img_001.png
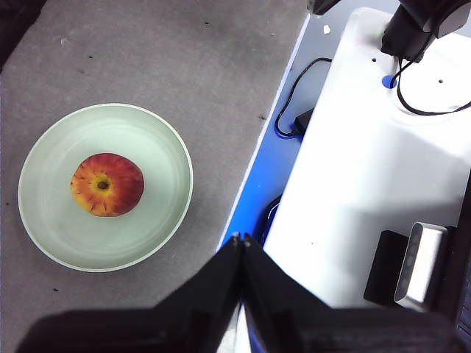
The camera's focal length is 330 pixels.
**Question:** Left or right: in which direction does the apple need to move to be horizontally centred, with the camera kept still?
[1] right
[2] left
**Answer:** 1

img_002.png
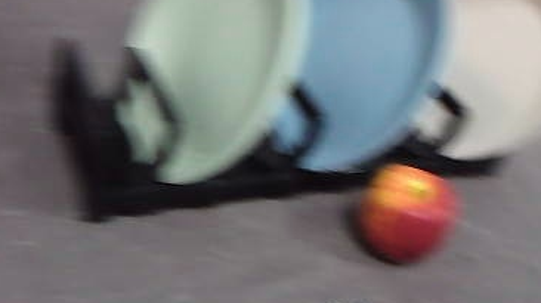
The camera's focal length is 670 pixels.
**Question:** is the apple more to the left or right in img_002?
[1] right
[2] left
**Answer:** 1

